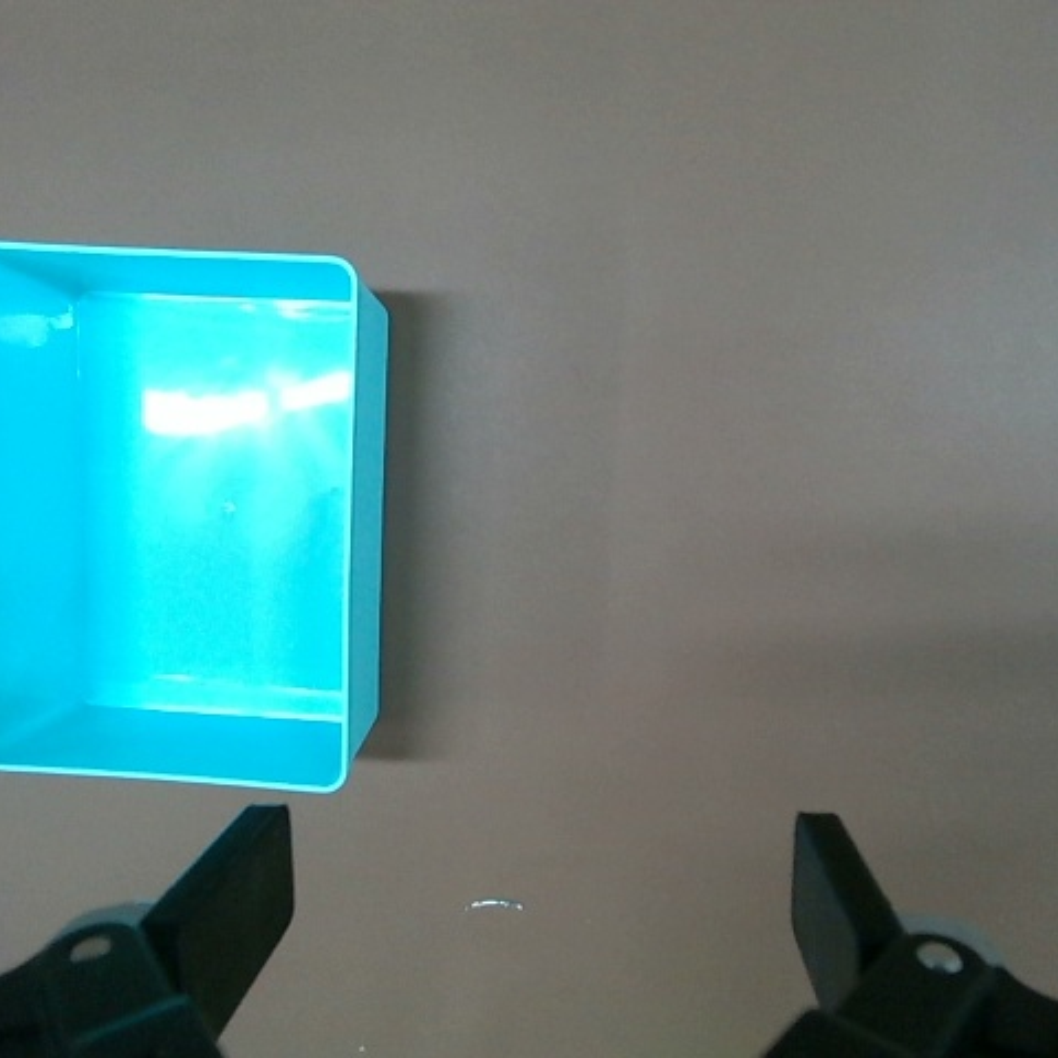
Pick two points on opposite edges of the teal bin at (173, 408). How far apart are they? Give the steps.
Real span: about 32.1 cm
Edge pixels: (158, 777), (172, 253)
Span in the image = sqrt((172 - 158)^2 + (777 - 253)^2) = 524 px
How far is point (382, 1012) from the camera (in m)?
0.646
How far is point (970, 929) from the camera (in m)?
0.626
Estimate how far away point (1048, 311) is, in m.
0.577
